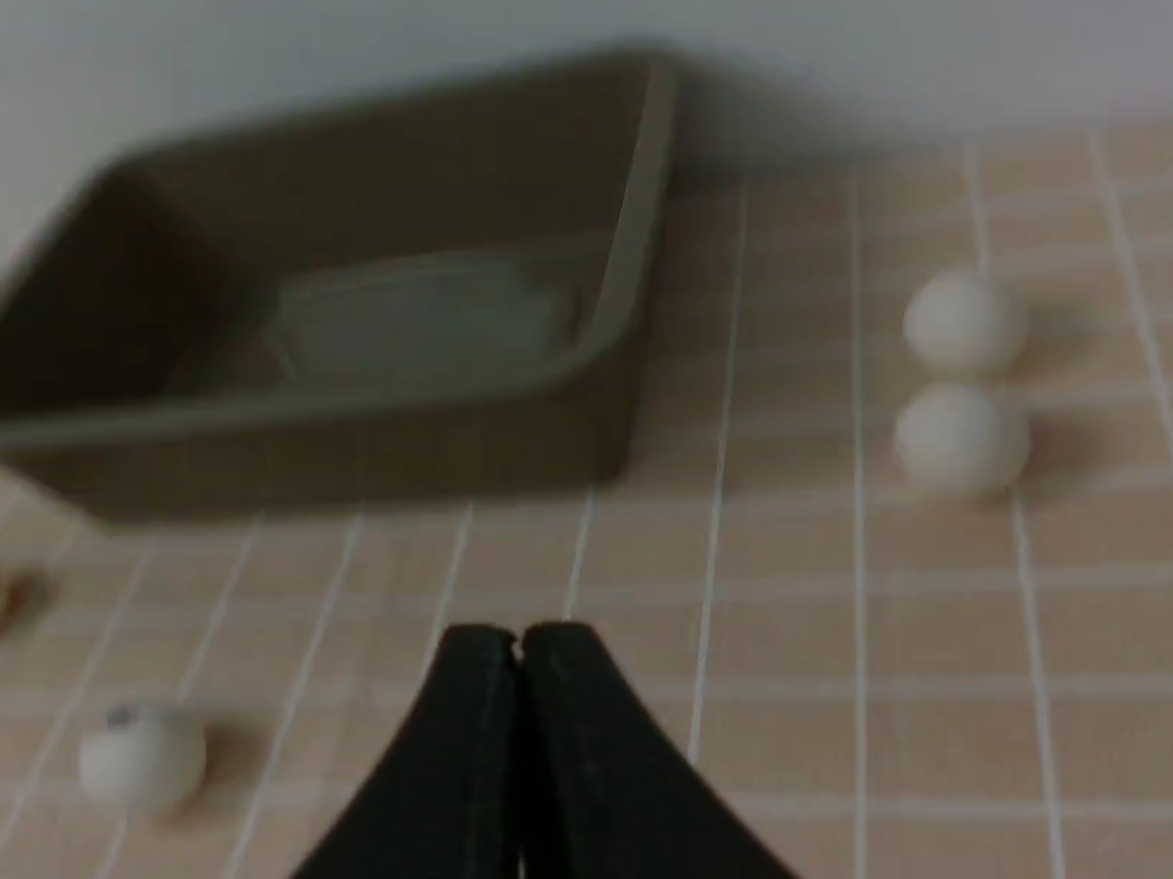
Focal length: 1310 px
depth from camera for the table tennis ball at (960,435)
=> ~40.1cm
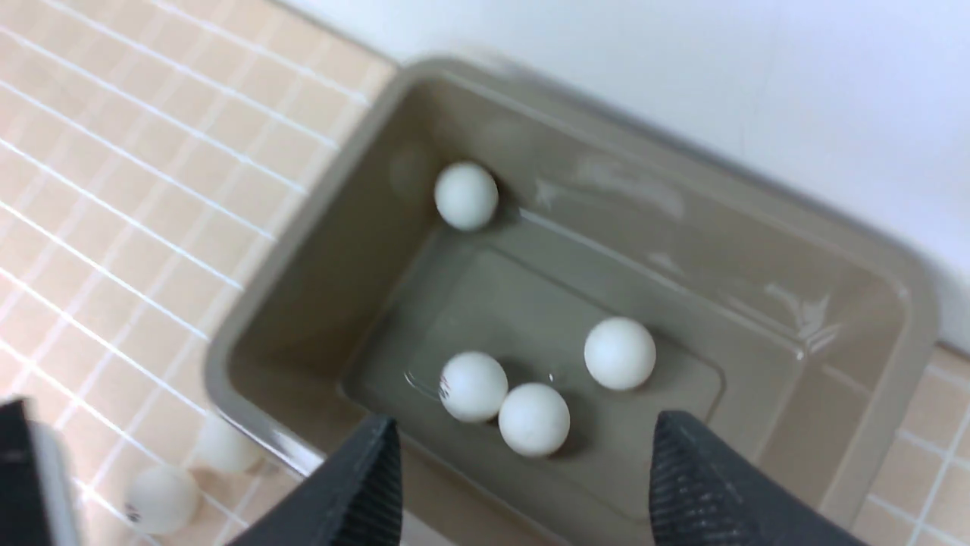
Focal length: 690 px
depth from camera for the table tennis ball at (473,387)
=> ~39.0cm
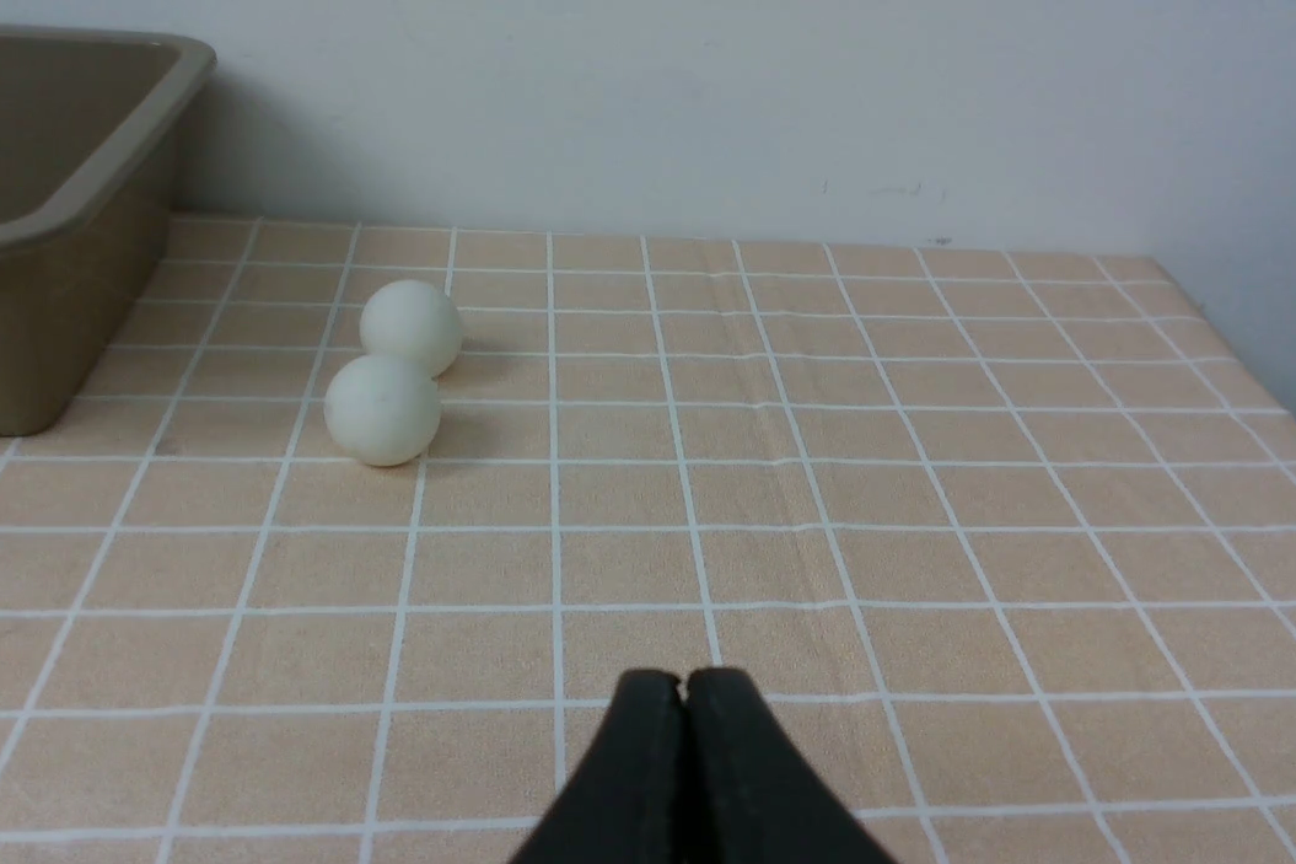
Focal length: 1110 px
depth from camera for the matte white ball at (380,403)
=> ~38.0cm
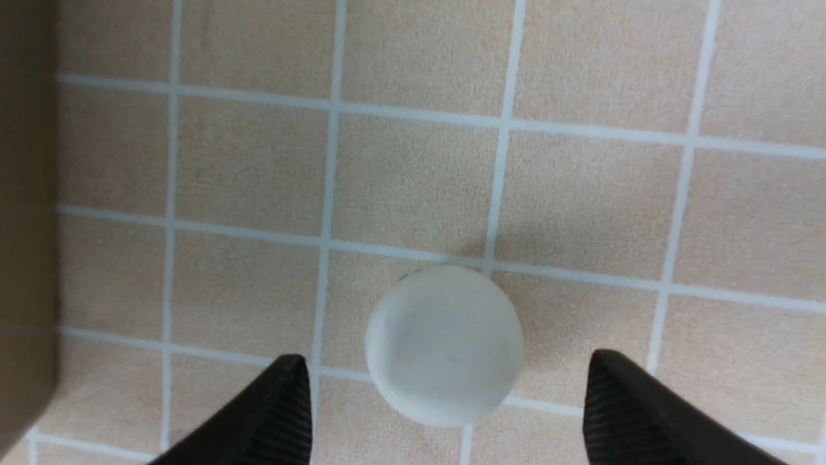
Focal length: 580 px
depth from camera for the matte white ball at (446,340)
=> ~12.6cm
